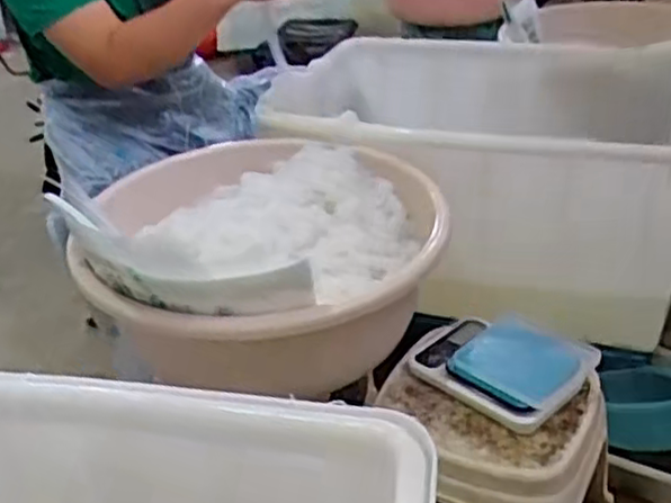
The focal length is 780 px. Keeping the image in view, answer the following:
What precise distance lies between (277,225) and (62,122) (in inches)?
19.33

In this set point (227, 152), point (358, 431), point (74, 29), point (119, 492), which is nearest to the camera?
point (358, 431)

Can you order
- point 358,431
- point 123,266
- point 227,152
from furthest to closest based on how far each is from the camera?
point 227,152
point 123,266
point 358,431

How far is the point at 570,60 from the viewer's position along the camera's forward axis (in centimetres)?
153.3

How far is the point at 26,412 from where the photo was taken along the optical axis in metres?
0.644

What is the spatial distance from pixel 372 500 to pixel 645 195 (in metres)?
0.680

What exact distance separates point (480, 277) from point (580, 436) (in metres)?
0.374

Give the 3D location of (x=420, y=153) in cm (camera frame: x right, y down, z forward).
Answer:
(11.7, -13.5, 107.1)

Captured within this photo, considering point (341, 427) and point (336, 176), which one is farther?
point (336, 176)

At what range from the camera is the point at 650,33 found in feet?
5.019

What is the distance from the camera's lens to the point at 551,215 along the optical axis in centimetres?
108.4

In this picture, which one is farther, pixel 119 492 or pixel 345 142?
pixel 345 142

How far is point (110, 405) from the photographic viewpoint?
2.085ft

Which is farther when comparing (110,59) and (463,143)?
(110,59)

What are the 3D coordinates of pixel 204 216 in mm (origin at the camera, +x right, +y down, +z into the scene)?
(-158, -42, 938)

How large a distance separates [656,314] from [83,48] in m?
1.029

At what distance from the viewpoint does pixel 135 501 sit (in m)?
0.648

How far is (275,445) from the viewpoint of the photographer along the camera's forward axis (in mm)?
609

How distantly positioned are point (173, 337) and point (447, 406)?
1.048 feet

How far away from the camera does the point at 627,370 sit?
1134mm

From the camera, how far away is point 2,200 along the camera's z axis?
1511 mm

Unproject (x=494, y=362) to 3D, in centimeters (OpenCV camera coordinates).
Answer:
(18.1, 12.7, 89.3)

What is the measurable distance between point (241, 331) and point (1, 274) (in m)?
0.923
